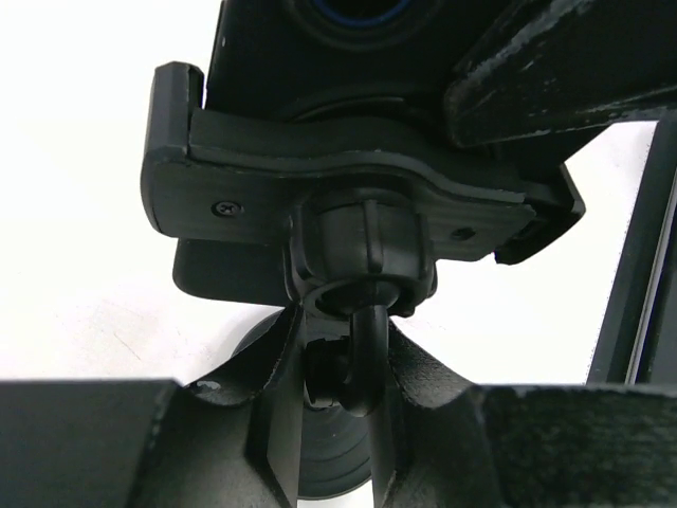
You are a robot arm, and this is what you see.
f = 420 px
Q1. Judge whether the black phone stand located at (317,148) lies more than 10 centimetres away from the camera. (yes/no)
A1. no

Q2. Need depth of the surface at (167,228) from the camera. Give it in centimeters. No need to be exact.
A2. The depth is 10 centimetres.

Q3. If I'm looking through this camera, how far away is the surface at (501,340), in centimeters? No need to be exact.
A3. The camera is 29 centimetres from the surface at (501,340).

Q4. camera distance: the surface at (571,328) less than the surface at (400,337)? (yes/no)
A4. no

